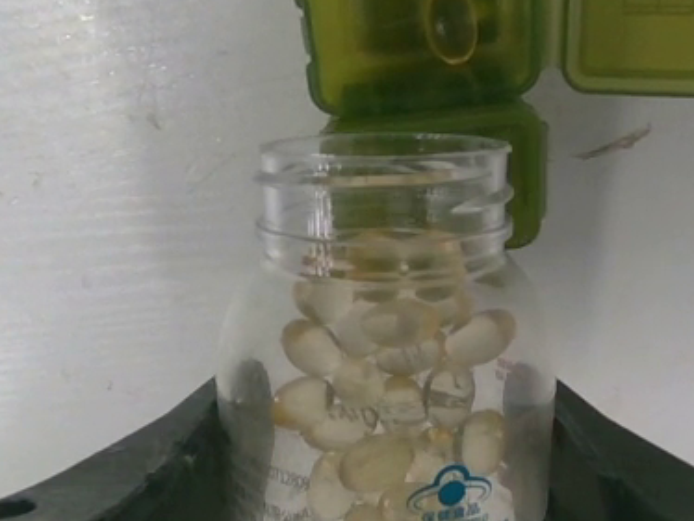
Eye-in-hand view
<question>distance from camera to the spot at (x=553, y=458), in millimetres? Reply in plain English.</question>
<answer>The depth of the spot at (x=553, y=458) is 105 millimetres.</answer>
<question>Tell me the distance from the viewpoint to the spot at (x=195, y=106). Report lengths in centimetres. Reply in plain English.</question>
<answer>The depth of the spot at (x=195, y=106) is 14.9 centimetres.</answer>
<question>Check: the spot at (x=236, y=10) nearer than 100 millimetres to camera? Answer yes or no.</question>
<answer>no</answer>
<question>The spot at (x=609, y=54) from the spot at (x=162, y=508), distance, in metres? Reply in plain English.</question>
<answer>distance from the spot at (x=609, y=54) to the spot at (x=162, y=508) is roughly 0.097 metres</answer>
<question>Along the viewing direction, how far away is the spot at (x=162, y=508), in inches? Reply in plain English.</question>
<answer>Along the camera's viewing axis, the spot at (x=162, y=508) is 3.2 inches out.</answer>
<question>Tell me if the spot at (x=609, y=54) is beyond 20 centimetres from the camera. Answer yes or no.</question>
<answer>no</answer>
